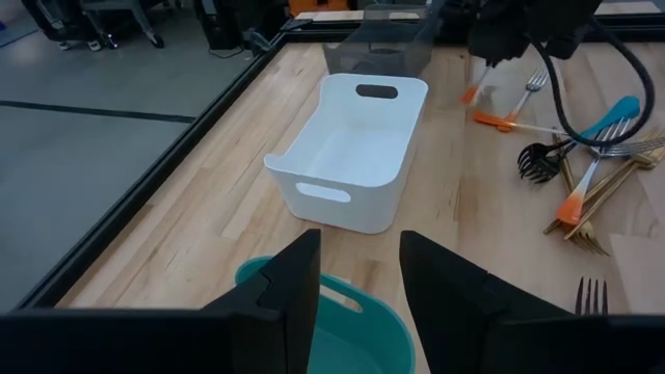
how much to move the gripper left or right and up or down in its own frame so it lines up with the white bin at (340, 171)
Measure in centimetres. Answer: Left by 0.4 cm / down by 7.0 cm.
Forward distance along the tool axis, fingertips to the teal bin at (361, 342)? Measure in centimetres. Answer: About 11.3 cm.
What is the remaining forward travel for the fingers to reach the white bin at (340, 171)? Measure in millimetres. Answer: About 318 mm.
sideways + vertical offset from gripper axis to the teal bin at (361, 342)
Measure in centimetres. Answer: Right by 1.0 cm / down by 15.0 cm.
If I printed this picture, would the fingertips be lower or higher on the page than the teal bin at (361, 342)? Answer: Higher.
